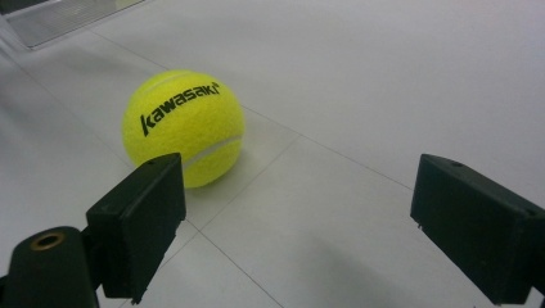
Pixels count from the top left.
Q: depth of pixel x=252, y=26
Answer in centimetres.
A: It's about 32.5 centimetres away.
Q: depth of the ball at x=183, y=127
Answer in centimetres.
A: It's about 13.6 centimetres away.
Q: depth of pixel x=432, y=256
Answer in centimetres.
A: It's about 13.4 centimetres away.
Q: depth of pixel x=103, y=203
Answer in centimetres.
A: It's about 6.5 centimetres away.
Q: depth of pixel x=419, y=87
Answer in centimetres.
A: It's about 21.9 centimetres away.
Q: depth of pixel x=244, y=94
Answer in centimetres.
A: It's about 23.7 centimetres away.
